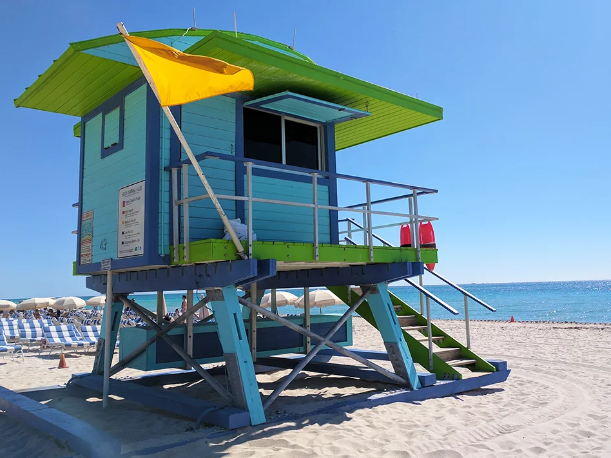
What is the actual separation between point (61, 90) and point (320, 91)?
4.38 meters

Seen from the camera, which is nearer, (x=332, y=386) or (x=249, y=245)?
(x=249, y=245)

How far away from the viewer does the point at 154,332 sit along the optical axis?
980cm

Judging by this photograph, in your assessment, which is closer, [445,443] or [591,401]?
[445,443]

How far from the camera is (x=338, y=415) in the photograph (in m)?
7.43

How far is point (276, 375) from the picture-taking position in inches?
482

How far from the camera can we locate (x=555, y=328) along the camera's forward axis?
26378mm

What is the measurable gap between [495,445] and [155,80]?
18.2ft

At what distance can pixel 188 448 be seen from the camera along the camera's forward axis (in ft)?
19.6

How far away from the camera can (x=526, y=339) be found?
2014 centimetres

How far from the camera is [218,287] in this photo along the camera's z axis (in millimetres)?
7287

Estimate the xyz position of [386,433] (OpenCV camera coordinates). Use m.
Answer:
(1.02, 2.57, 6.58)

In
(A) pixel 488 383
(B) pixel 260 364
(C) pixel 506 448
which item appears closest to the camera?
(C) pixel 506 448

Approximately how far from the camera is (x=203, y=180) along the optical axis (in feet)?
20.1

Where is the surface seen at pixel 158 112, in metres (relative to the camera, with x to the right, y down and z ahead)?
(-2.13, -1.69, 7.62)

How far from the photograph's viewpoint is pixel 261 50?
7508 mm

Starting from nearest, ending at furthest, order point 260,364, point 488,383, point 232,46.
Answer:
point 232,46, point 488,383, point 260,364

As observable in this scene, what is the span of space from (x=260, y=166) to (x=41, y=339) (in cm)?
1389

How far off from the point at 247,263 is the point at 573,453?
4413mm

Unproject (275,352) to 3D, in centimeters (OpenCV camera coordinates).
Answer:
(-65, 271, 1148)

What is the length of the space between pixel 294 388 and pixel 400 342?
2.48m

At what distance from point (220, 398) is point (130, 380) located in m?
1.97

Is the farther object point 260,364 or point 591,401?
point 260,364
